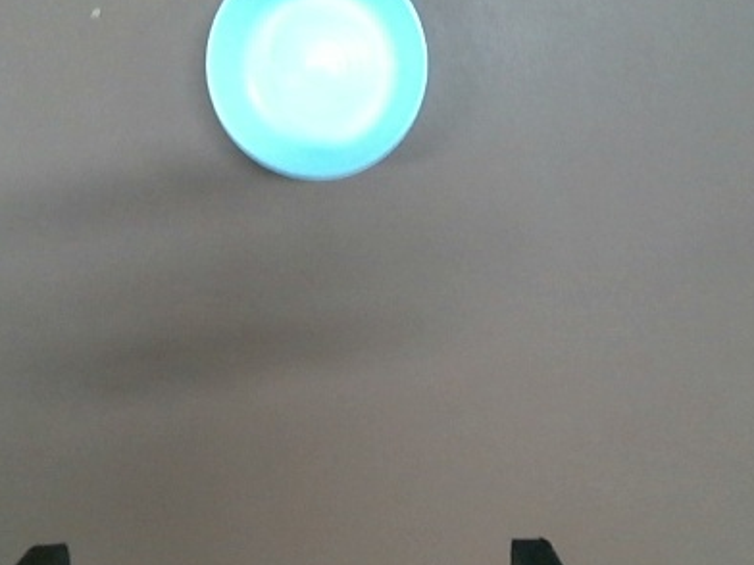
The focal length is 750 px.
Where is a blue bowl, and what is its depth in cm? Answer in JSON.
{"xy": [314, 62], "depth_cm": 44.4}
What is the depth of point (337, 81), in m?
0.45
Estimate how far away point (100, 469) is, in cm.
50.4
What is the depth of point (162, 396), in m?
0.49
